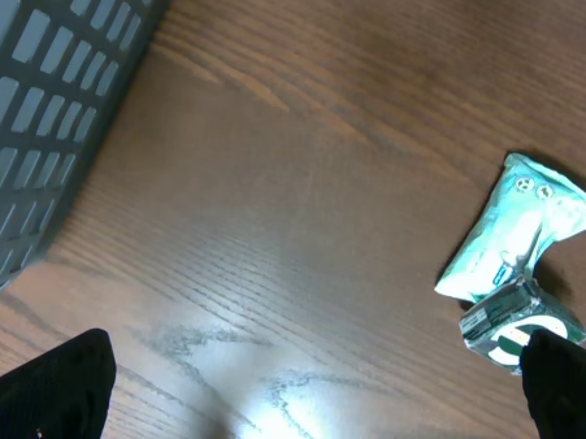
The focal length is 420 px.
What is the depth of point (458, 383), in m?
0.344
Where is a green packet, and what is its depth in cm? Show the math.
Location: (520, 309)
Endpoints: (474, 351), (560, 303)
Size in pixels = √((560 − 474)² + (351 − 303)²) = 98 px
Real size ≈ 7.0 cm
Depth = focal length × real size ÷ size in pixels = 420 × 7.0 ÷ 98 = 30.0 cm
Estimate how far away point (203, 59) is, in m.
0.339
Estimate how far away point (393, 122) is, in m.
0.338
